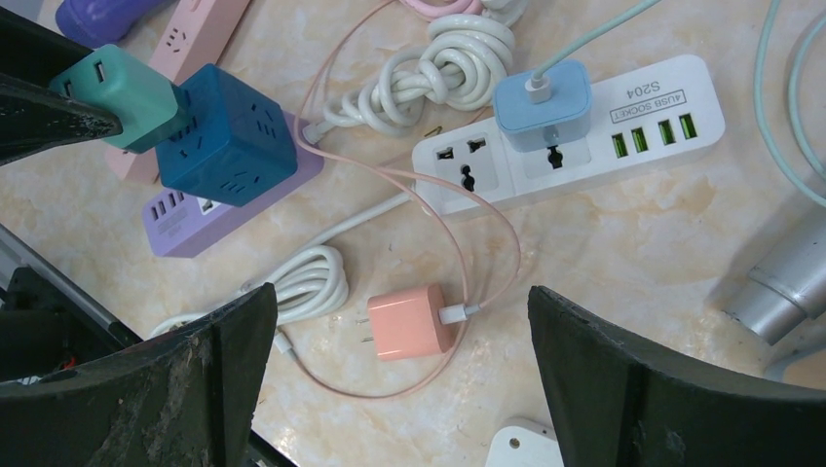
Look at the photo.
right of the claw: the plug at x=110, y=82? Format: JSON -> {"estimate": false}
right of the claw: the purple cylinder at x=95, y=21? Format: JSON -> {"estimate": false}
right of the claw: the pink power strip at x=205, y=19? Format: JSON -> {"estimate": false}
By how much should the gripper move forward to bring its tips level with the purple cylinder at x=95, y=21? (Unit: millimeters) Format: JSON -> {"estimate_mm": 315}
